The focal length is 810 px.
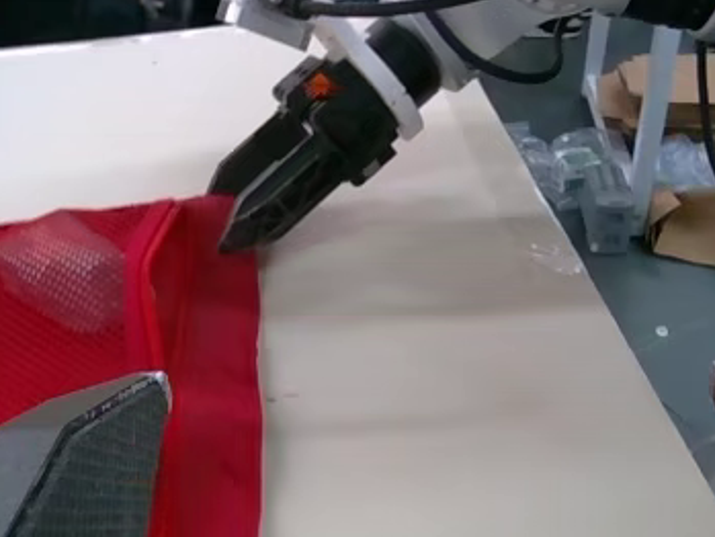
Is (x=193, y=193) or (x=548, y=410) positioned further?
(x=193, y=193)

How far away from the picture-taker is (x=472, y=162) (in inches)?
18.31

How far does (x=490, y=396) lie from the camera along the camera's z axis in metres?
0.322

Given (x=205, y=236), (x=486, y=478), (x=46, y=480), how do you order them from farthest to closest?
(x=205, y=236) > (x=486, y=478) > (x=46, y=480)

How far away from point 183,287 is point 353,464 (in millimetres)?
126

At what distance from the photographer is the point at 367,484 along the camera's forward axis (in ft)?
0.942

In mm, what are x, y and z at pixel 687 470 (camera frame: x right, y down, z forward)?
(123, 75, 291)

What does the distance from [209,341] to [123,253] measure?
6.7 cm

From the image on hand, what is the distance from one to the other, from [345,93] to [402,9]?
4.5cm

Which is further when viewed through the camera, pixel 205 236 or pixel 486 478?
pixel 205 236

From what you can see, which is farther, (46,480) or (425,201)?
(425,201)

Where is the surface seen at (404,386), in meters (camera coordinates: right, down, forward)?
(0.019, 0.049, 0.327)

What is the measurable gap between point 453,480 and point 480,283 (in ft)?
0.387

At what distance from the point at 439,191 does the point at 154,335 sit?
0.184 metres

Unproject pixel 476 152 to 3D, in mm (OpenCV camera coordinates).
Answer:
(70, -67, 473)

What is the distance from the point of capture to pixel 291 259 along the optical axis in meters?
0.400

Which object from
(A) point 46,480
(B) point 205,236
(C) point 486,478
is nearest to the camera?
(A) point 46,480

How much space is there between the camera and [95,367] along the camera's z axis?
32.7 centimetres

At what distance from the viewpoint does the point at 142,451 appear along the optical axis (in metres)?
0.092

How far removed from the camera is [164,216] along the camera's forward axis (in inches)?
15.47

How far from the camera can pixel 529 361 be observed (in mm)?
338

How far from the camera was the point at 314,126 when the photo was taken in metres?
0.378

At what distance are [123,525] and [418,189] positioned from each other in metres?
0.372
